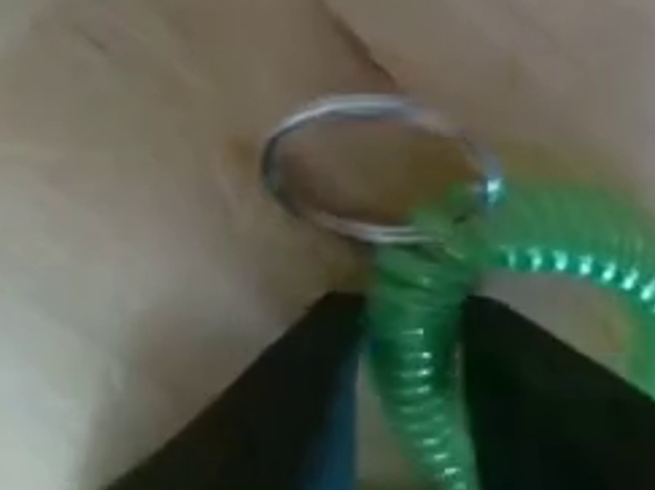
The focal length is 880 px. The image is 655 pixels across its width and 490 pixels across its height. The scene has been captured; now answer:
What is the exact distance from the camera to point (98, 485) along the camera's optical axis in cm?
11.0

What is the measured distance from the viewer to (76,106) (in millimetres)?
79

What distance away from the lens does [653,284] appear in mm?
100

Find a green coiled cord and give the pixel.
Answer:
(553, 284)

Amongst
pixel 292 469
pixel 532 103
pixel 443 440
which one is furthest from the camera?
pixel 443 440

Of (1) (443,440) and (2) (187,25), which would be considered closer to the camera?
(2) (187,25)

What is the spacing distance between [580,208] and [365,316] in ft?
0.086

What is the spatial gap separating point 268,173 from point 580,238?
0.115 feet

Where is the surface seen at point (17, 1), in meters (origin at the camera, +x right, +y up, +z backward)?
(-0.026, 0.021, -0.073)

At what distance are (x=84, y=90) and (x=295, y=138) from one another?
2.0cm

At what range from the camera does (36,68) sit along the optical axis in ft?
0.251

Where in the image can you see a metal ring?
(378, 165)

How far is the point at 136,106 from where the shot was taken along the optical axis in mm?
80

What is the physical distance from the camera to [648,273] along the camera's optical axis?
0.099 m

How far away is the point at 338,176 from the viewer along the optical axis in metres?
0.086

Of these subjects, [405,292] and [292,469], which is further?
[405,292]

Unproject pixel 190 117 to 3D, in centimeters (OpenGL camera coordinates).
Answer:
(-1.3, 1.2, -8.1)

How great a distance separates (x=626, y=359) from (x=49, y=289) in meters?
0.069

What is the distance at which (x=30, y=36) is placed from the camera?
0.075 metres
